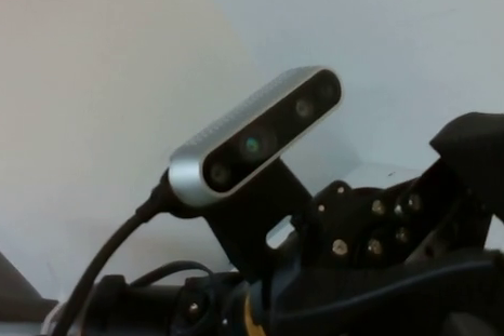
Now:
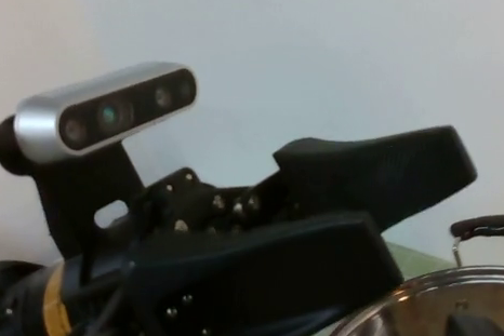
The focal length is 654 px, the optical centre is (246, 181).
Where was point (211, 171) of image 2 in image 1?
[370, 151]
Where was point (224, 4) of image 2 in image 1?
out of view
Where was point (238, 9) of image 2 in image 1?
out of view
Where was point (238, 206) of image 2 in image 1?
moved
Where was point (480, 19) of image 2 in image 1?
out of view
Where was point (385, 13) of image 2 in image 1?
out of view
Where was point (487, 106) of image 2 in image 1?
out of view
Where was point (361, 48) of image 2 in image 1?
out of view
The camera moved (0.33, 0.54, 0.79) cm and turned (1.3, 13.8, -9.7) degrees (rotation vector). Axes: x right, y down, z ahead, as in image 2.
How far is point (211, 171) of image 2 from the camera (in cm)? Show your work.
Match in image 1: (370, 151)
Lens distortion: small
Without the rotation = (370, 151) rotated by (-1.3, -13.8, 9.7) degrees = (214, 174)
Parallax in x = 214 - 211 = 3 px, too small to triangulate
Depth ~ 104.8 cm
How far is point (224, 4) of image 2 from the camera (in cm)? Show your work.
Match in image 1: out of view, so can't triangulate
Depth ~ 81.0 cm
